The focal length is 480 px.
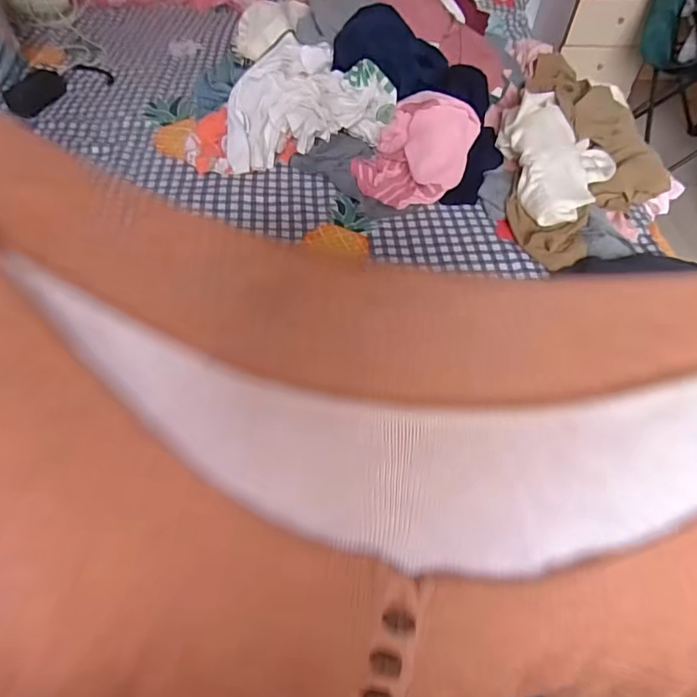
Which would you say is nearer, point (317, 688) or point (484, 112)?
point (317, 688)

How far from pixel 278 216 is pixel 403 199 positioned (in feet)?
0.755

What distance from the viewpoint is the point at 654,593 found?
160 millimetres

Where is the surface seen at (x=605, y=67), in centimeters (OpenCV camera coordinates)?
(99.0, -108.4, 185.0)

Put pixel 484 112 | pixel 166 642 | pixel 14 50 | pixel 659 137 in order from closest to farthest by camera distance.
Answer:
pixel 166 642, pixel 484 112, pixel 14 50, pixel 659 137

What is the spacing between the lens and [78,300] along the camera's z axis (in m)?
0.133

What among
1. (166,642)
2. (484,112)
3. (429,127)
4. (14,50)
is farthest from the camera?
(14,50)

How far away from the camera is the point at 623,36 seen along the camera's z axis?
1.764m

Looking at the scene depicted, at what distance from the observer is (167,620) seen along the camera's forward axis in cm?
17.1

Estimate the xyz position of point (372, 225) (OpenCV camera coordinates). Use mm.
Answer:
(42, -218, 853)

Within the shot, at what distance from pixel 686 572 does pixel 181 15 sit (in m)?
1.723

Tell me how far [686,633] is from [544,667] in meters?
0.052

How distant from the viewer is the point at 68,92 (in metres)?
1.102

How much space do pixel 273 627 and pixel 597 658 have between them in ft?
0.408

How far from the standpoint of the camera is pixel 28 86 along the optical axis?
1.091m

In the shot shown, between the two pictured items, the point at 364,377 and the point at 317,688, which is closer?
the point at 364,377

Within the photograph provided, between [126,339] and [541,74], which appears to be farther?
[541,74]

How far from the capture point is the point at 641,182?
35.30 inches

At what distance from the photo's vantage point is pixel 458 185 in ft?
2.920

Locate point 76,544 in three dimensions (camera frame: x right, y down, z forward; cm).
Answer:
(-9.0, 6.5, 15.9)

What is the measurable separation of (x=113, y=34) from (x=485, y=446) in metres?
1.617

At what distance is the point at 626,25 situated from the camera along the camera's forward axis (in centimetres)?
173.8

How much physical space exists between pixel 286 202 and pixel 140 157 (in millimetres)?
327
